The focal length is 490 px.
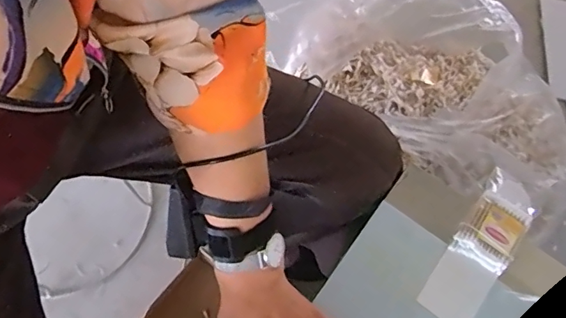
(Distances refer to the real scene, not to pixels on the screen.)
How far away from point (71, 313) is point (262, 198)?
26.00 inches

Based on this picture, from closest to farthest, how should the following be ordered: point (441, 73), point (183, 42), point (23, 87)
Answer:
point (23, 87) < point (183, 42) < point (441, 73)

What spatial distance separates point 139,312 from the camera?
2.936 feet

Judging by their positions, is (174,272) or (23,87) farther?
(174,272)

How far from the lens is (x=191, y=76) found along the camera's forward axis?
12.68 inches

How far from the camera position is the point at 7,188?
379 millimetres

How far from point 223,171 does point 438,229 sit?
26.2 cm

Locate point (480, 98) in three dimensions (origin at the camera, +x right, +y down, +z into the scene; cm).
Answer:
(29.7, -9.1, 73.1)

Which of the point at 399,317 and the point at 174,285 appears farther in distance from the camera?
the point at 174,285

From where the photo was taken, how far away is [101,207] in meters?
0.955

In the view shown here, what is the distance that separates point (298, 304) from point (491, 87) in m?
0.466

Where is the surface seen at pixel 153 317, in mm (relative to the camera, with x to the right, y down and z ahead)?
(-239, 292, 897)

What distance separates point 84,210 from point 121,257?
119 mm

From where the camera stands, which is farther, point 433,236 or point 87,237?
point 87,237

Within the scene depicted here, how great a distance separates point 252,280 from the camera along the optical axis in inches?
16.91

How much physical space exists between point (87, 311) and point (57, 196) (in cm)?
23.2

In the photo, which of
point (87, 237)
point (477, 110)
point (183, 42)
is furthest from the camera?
point (87, 237)

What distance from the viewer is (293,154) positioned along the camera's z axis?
0.506 metres

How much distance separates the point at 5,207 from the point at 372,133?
1.171 ft

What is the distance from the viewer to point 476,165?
2.320 ft

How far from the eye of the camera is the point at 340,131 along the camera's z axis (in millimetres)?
514

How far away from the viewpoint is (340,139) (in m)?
0.510

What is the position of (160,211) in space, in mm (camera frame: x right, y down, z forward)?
(-238, 102, 940)
